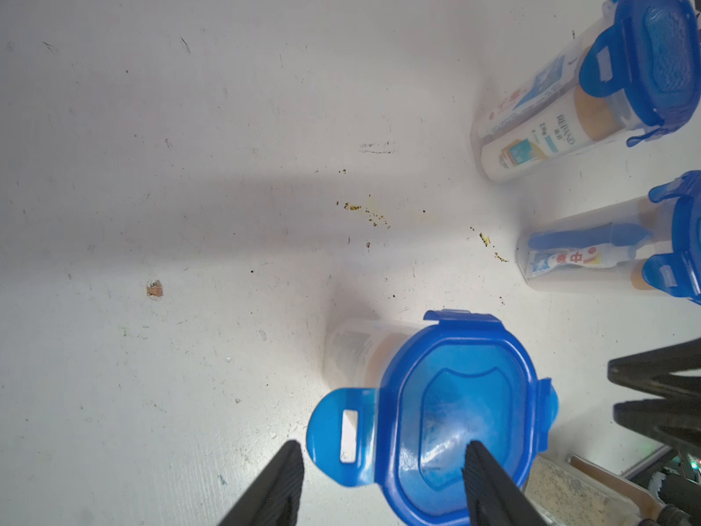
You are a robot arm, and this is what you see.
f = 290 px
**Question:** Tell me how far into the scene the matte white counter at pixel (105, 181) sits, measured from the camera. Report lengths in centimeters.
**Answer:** 21.3 cm

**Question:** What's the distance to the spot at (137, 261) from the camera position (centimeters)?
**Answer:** 21.5 cm

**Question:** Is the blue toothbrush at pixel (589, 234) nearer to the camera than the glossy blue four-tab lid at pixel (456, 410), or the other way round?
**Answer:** The glossy blue four-tab lid

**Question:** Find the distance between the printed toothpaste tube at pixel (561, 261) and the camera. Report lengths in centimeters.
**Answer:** 27.7 cm

